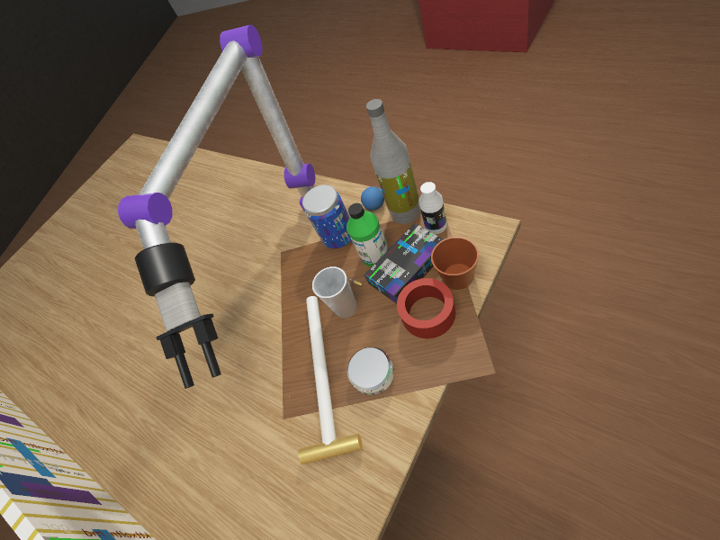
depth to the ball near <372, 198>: 99.7 cm
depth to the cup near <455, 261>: 88.4 cm
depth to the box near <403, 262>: 88.6 cm
